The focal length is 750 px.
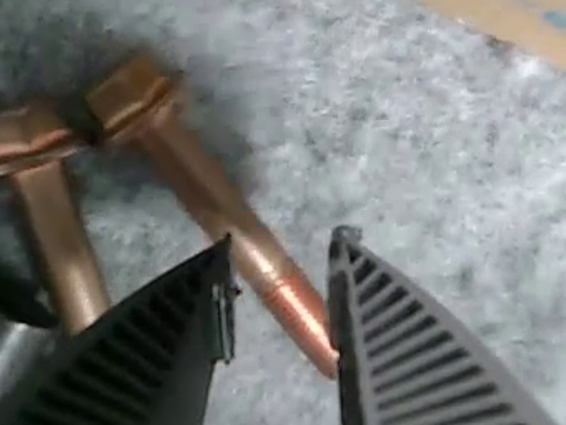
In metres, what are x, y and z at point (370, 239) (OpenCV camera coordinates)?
(0.017, 0.005, 0.151)

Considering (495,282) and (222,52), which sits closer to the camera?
(222,52)

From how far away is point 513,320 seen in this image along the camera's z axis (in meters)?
0.16

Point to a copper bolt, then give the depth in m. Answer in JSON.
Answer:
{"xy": [208, 194], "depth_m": 0.131}

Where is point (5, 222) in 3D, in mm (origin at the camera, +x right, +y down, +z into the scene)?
(-48, 2, 129)

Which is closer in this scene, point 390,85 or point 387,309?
point 387,309

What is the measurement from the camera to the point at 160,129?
0.12 meters

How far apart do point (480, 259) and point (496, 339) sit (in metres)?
0.02

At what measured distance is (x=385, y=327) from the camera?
0.10 metres

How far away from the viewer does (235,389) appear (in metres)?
0.15

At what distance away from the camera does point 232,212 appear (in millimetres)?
133

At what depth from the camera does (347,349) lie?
0.10m

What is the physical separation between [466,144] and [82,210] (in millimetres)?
78

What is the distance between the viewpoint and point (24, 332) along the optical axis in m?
0.12

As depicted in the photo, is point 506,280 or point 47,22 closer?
point 47,22

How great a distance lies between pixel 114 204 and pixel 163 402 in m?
0.05

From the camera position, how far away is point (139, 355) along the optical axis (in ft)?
0.34

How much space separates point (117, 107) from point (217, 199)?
0.079 feet
